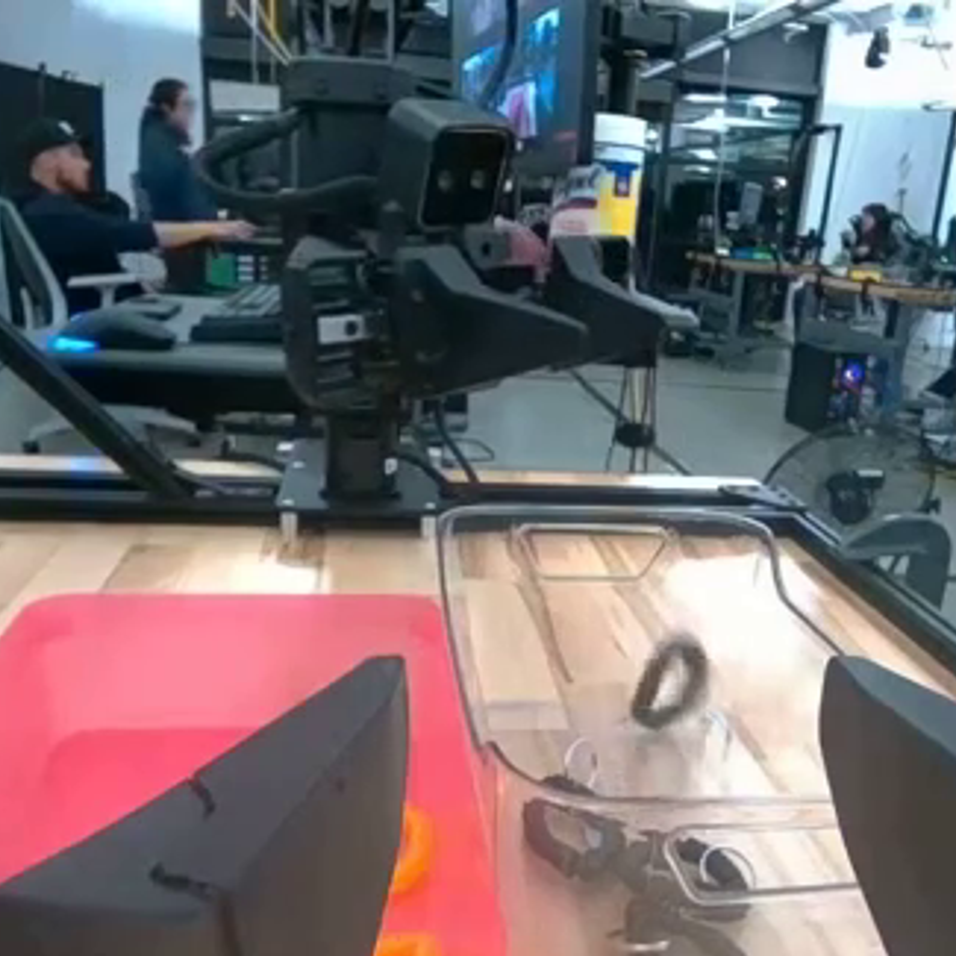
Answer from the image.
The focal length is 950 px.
Measured against the claw, the red tray at 125,680 lies left.
Measured along the approach axis, the fingertips are short of the red tray at 125,680 by 294 millimeters.
